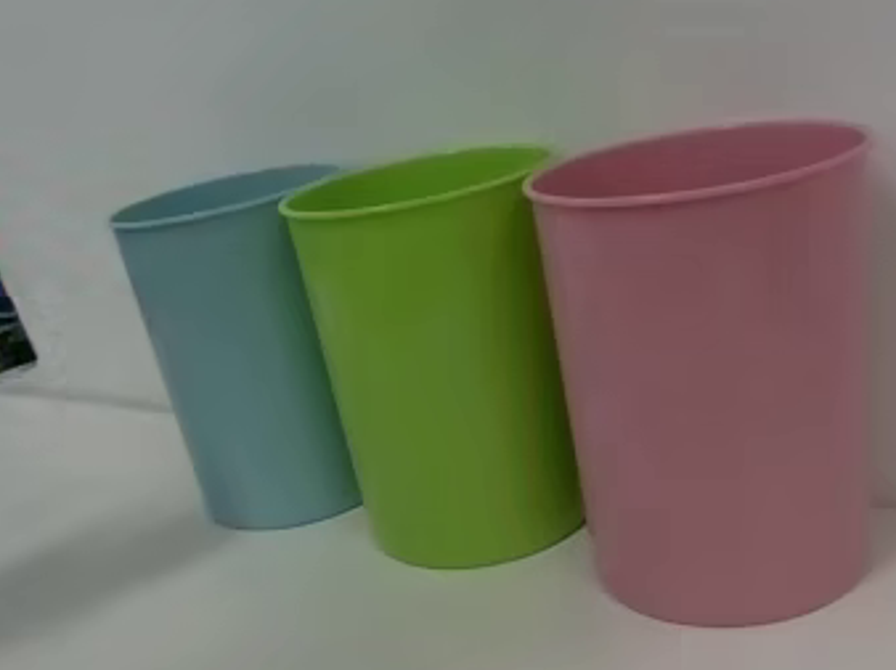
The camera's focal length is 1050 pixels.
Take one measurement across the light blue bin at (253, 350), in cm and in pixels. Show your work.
Physical size ≈ 25.2 cm
Edge pixels: (223, 178), (246, 529)
Apparent size = √((246 − 223)² + (529 − 178)²) = 352 px
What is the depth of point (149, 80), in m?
0.78
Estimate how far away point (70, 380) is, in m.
1.09
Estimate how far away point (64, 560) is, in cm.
74.4
